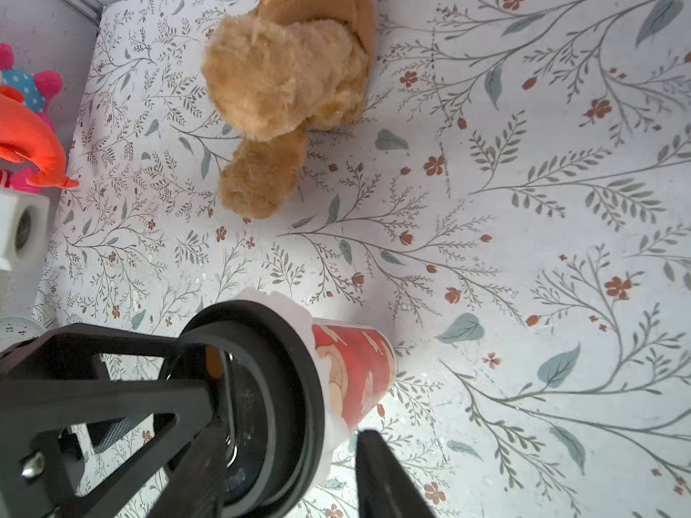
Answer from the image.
Looking through the camera, the surface at (348, 38) is about 10.3 in away.
Relative to the camera, the surface at (321, 96) sits at a depth of 9.5 in.
A straight line from the surface at (321, 96) to the surface at (311, 30) would be 1.6 in long.
